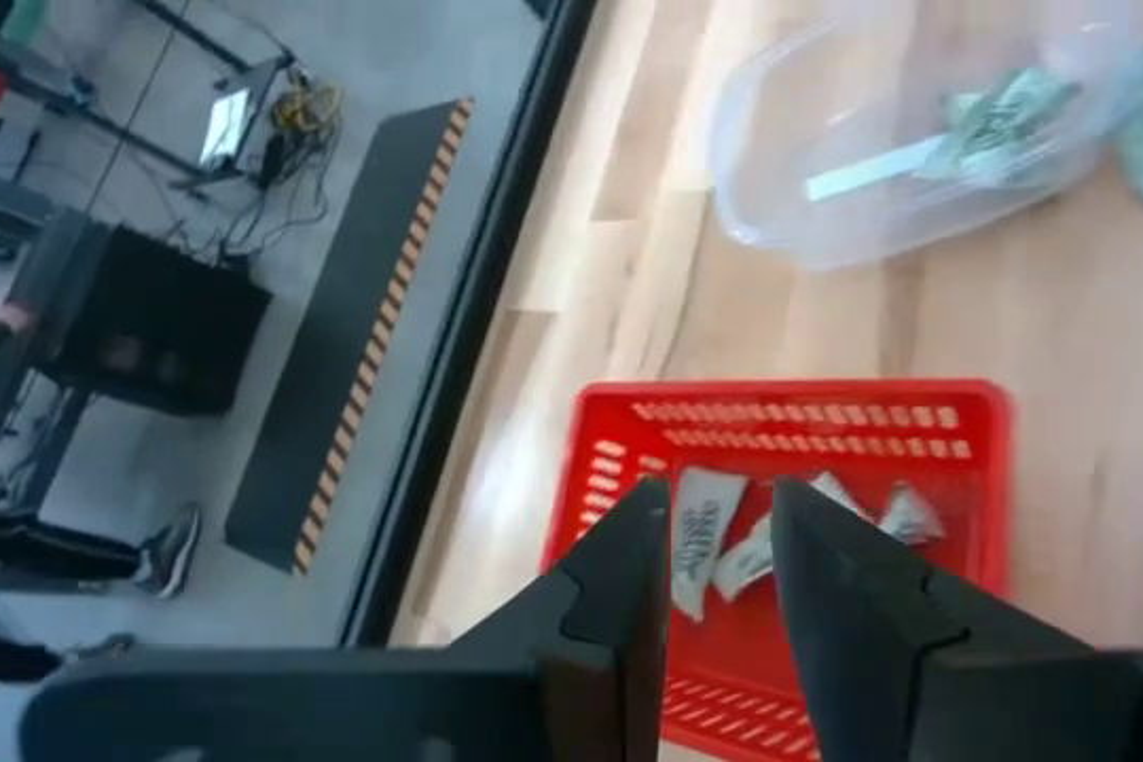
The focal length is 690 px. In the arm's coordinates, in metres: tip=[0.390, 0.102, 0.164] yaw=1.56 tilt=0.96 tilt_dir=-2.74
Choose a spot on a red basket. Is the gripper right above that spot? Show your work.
Red basket: at (919, 432)
Where the gripper would land: (925, 637)
Offset right in the image ≈ 0.015 m
Offset up in the image ≈ 0.056 m
Image right, in the arm's axes = (cos(yaw), sin(yaw)) = (cos(1.56), sin(1.56)) = (0.011, 1.000)
Image up, in the arm's axes = (-sin(yaw), cos(yaw)) = (-1.000, 0.011)
Move = offset right * image right + offset up * image up = 0.015 * (0.011, 1.000) + 0.056 * (-1.000, 0.011) = (-0.056, 0.016) m
Goal = tip + move = (0.390, 0.102) + (-0.056, 0.016) = (0.334, 0.118) m
Distance to move = sqrt((-0.056)^2 + 0.016^2) = 0.058 m
Lined up (within 0.02 m)? 0.058 >= 0.02, so no
